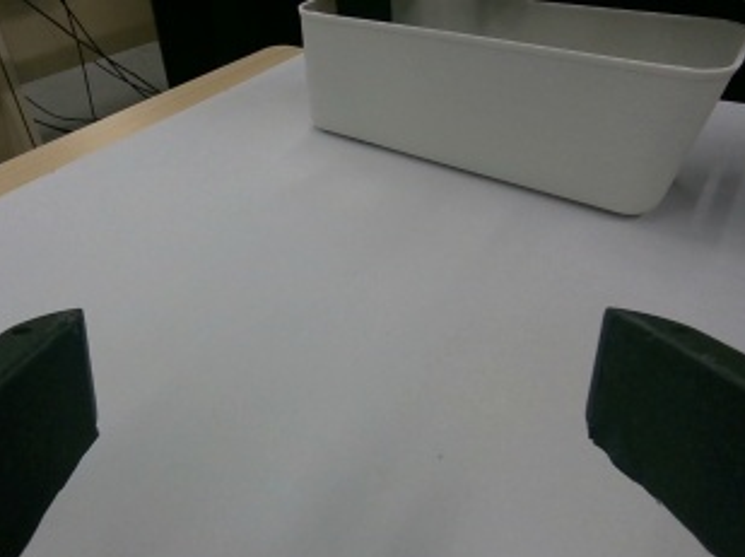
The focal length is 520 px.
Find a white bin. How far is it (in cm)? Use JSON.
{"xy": [512, 119], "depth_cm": 33.8}
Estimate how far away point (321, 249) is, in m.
0.325
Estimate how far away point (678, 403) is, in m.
0.074
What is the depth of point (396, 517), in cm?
19.7
